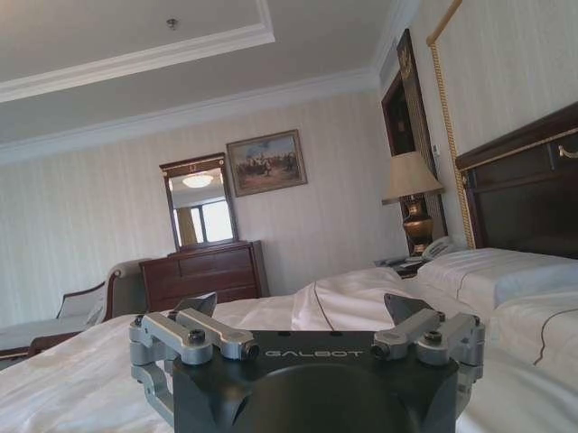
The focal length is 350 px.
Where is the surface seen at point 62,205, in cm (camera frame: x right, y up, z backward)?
(-246.1, 15.5, -387.6)

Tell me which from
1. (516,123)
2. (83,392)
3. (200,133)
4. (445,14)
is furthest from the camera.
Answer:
(200,133)

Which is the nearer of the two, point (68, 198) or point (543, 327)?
point (543, 327)

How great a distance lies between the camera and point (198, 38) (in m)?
2.76

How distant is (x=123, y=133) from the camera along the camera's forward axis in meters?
3.83

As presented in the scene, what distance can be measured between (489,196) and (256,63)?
2.28 m

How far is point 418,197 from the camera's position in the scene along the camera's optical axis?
8.005ft

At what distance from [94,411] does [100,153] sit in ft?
11.90

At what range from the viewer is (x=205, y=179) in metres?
3.74

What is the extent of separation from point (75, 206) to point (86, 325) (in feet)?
4.60

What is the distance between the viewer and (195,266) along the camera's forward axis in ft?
10.87

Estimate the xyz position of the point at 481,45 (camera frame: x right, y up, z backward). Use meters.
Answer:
(0.899, 0.797, -1.605)

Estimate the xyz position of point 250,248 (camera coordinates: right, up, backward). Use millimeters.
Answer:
(-321, -271, -3270)

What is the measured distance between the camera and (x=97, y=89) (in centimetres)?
303.7

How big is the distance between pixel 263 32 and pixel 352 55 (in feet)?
3.20

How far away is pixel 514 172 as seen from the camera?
4.786 feet

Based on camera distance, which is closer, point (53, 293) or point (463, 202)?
point (463, 202)

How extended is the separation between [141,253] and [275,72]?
2.33 metres

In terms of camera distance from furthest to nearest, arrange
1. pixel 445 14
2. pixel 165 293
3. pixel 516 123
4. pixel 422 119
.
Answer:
pixel 165 293
pixel 422 119
pixel 445 14
pixel 516 123

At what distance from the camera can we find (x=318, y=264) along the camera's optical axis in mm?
3668

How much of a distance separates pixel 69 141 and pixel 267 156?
222.4cm

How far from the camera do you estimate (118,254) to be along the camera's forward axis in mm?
3830

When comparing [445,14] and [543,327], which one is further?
[445,14]
